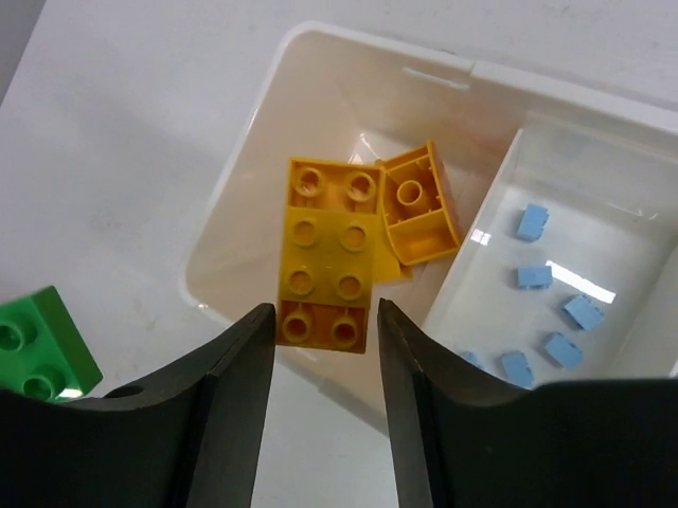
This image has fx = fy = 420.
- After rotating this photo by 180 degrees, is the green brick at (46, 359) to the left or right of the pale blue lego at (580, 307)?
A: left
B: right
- B
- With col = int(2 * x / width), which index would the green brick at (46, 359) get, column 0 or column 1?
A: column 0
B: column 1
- A
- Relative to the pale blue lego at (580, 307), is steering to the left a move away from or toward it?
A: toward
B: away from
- B
